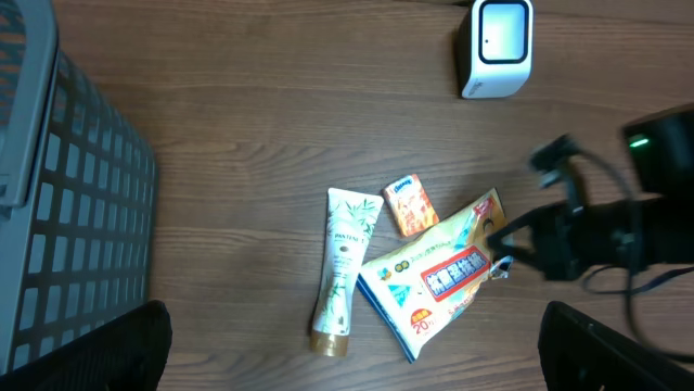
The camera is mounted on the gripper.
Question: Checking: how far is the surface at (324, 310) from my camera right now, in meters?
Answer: around 0.429 m

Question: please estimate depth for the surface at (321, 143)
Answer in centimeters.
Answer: around 51.5 cm

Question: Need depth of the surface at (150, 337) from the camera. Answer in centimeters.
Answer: around 8.7 cm

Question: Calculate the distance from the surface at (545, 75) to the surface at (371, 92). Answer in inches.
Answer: around 11.4 in

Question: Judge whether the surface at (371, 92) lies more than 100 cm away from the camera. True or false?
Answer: false

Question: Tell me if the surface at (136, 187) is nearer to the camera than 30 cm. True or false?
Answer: false

